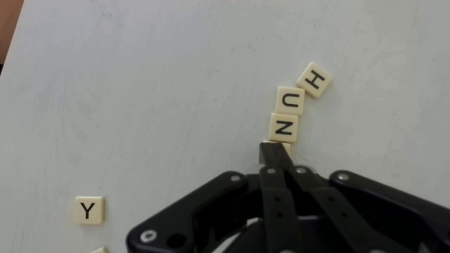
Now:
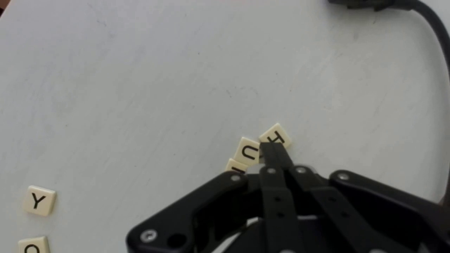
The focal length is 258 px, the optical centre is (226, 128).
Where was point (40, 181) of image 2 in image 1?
[85, 190]
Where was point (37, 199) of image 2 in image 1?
[87, 207]
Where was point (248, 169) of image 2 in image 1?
[295, 117]
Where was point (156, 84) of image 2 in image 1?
[175, 59]
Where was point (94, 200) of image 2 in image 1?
[144, 195]
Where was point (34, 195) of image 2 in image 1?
[83, 205]
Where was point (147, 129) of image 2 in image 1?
[178, 107]
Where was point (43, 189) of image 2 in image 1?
[90, 197]
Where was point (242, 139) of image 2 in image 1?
[279, 89]
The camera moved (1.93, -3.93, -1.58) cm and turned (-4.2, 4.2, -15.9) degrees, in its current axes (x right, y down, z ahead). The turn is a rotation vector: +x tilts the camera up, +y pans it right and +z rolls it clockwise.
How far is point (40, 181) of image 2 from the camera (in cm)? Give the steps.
Match in image 1: (85, 190)
Lens distortion: small
Corrected for the turn = (85, 190) rotated by (4.2, -4.2, 15.9) degrees = (51, 128)
Parallax in y = 128 - 181 = -53 px
Pixels from centre = 128 - 128 = 0 px
Depth = (focal length × move down - pixels from centre × move ahead) / parallax = (258 × (-3.93) - 0 × (-1.58)) / (-53) = (-1013.94 - 0) / (-53) = -1013.94 / (-53) = 19.1 cm
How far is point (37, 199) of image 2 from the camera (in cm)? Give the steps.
Match in image 1: (87, 207)
Lens distortion: small
Corrected for the turn = (87, 207) rotated by (4.2, -4.2, 15.9) degrees = (49, 145)
Parallax in y = 145 - 199 = -54 px
Pixels from centre = 145 - 128 = 17 px
Depth = (focal length × move down - pixels from centre × move ahead) / parallax = (258 × (-3.93) - 17 × (-1.58)) / (-54) = (-1013.94 - (-26.86)) / (-54) = -987.08 / (-54) = 18.3 cm
